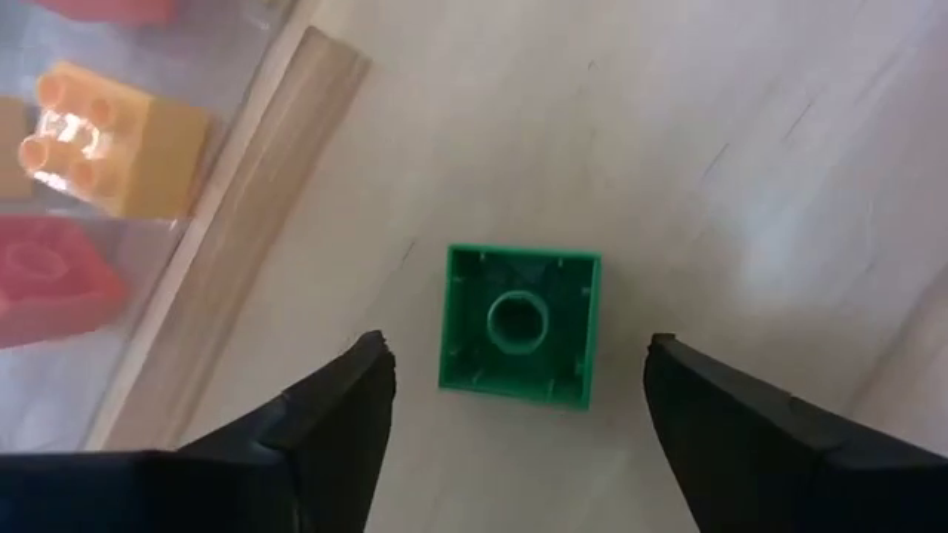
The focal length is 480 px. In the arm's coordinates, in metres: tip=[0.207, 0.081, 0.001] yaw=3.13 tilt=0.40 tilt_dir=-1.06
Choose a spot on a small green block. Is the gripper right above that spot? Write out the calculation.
Small green block: at (520, 324)
Going straight down, the gripper lands at: (526, 349)
Gap right in the image ≈ -0.002 m
Gap up in the image ≈ 0.005 m
Image right, in the arm's axes = (cos(yaw), sin(yaw)) = (cos(3.13), sin(3.13)) = (-1.000, 0.012)
Image up, in the arm's axes = (-sin(yaw), cos(yaw)) = (-0.012, -1.000)
Move = gap right · image right + gap up · image up = -0.002 · (-1.000, 0.012) + 0.005 · (-0.012, -1.000) = (0.002, -0.005) m
Target = tip + move = (0.207, 0.081) + (0.002, -0.005) = (0.209, 0.076) m
Distance to move = √(0.002² + (-0.005)²) = 0.005 m
Lined up (within 0.02 m)? 0.005 < 0.02, so yes
